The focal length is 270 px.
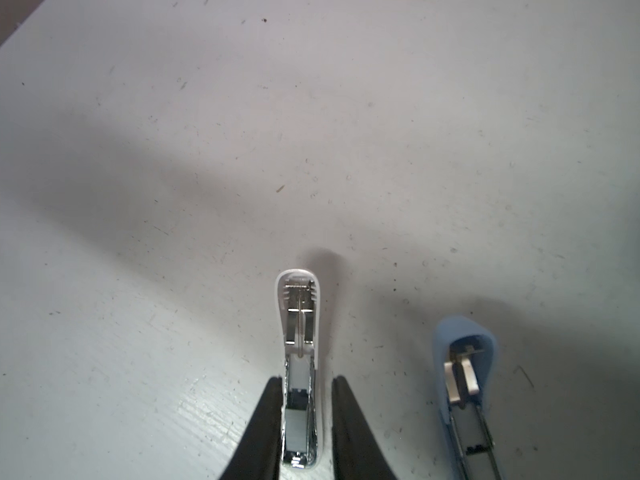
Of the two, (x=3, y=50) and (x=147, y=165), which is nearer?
(x=147, y=165)

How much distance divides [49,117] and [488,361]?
43.4cm

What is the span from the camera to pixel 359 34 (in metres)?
0.263

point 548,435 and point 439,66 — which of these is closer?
point 548,435

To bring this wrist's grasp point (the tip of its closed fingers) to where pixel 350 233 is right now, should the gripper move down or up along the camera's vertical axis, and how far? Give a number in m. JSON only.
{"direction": "up", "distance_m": 0.054}

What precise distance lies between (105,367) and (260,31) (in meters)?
0.320

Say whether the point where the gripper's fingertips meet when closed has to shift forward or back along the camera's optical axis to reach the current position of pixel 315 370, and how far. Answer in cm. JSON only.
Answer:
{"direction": "forward", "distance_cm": 8.0}

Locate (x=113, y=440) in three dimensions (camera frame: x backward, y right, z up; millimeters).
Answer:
(-177, -141, -127)

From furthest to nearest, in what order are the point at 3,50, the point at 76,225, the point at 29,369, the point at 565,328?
the point at 3,50
the point at 76,225
the point at 29,369
the point at 565,328

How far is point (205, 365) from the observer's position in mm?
186

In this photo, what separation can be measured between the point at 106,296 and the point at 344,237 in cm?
19.4

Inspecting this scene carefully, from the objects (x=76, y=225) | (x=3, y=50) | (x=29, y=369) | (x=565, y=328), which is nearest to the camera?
(x=565, y=328)

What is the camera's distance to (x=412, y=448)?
0.535 feet

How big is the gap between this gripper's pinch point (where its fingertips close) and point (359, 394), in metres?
0.094

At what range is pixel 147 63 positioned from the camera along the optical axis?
0.922 ft

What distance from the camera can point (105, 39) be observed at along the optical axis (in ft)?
0.989

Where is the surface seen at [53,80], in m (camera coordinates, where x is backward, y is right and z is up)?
(-0.289, -0.305, 0.170)

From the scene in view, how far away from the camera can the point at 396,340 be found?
0.592 feet

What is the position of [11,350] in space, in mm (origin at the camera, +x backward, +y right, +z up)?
(-202, -244, -81)

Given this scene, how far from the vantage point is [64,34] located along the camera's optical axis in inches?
12.26

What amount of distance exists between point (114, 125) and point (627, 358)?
43.4 centimetres

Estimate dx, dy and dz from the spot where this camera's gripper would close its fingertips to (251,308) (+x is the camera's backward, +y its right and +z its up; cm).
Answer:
(-10.0, -4.5, 0.3)

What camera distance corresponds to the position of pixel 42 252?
0.225 metres

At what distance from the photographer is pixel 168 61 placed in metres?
0.279

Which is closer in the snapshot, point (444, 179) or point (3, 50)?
point (444, 179)

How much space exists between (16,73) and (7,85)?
0.017 metres

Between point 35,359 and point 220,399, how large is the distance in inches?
6.08
